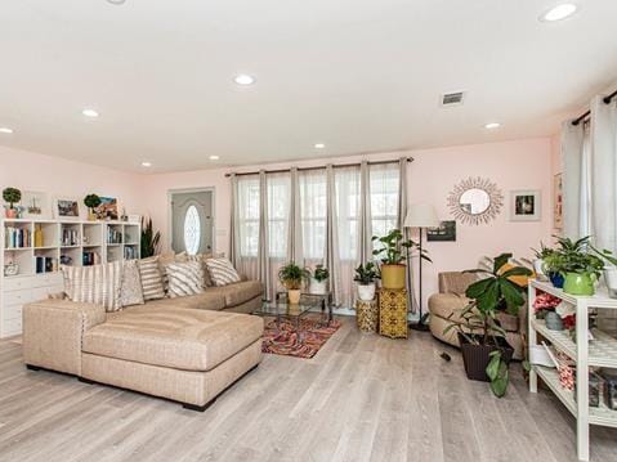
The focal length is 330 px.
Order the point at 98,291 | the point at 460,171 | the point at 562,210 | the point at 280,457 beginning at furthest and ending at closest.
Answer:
the point at 460,171, the point at 562,210, the point at 98,291, the point at 280,457

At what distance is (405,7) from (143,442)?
274 centimetres

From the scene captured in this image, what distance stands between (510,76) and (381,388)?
2.52 metres

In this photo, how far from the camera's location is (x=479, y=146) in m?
4.57

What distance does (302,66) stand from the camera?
2.24 meters

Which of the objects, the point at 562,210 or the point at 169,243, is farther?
the point at 169,243

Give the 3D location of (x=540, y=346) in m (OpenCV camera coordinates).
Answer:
(1.69, 0.86, 2.63)

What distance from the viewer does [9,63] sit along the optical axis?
2.01 m

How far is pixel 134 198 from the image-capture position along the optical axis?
5.94 metres

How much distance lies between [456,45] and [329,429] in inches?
97.0

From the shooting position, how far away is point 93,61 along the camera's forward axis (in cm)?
203

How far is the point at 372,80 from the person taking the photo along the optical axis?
2513 mm

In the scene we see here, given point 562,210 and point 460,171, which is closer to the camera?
point 562,210

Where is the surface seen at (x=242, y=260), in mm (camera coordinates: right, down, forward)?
(-1126, 496, 5451)

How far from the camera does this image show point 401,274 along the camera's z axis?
4233mm

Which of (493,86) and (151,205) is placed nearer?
(493,86)

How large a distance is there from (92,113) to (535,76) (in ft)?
12.1

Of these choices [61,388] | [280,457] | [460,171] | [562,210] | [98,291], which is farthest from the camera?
[460,171]

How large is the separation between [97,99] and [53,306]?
179 centimetres

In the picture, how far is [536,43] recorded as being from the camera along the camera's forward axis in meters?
2.10

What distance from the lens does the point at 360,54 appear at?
213 centimetres

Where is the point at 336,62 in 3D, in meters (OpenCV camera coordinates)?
(0.17, -1.10, 2.21)

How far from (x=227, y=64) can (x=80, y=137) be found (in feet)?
8.45
